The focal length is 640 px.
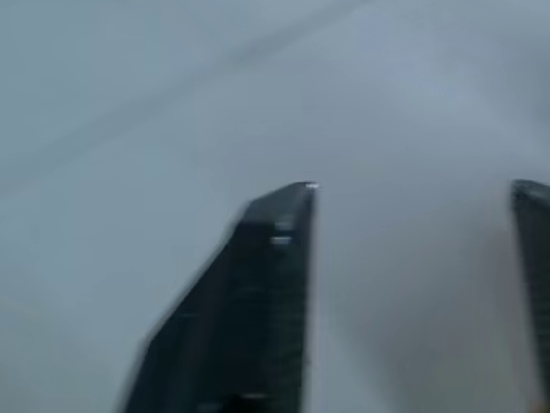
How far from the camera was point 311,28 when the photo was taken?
23.2 cm

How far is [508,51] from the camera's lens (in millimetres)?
244

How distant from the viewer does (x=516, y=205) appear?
0.095 metres

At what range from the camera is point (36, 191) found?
18.0 centimetres

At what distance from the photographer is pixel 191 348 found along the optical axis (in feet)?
0.218

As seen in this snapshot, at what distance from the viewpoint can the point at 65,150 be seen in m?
0.189
